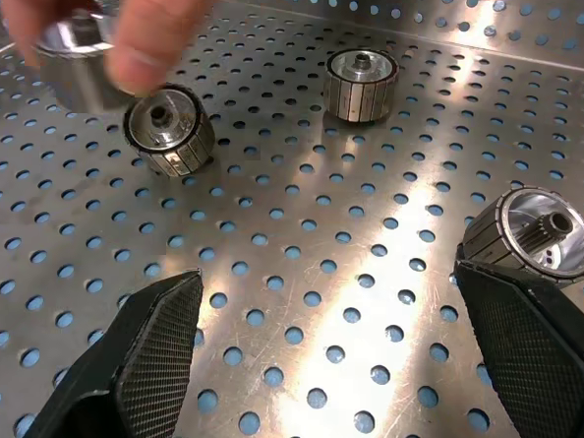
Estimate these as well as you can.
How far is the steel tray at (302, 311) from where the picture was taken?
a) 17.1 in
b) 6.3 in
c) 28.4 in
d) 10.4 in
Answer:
b
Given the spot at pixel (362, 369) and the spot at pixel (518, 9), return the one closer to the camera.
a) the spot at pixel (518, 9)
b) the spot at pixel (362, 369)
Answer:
b
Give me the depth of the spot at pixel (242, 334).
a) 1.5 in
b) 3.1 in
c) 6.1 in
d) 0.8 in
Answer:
c
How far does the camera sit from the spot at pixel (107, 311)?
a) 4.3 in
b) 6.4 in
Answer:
b
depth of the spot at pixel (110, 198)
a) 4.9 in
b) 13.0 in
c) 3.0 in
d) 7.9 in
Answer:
d
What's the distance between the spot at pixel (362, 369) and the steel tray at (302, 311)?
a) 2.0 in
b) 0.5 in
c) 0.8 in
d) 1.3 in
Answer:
d
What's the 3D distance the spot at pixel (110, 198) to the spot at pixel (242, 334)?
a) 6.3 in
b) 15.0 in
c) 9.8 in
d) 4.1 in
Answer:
d
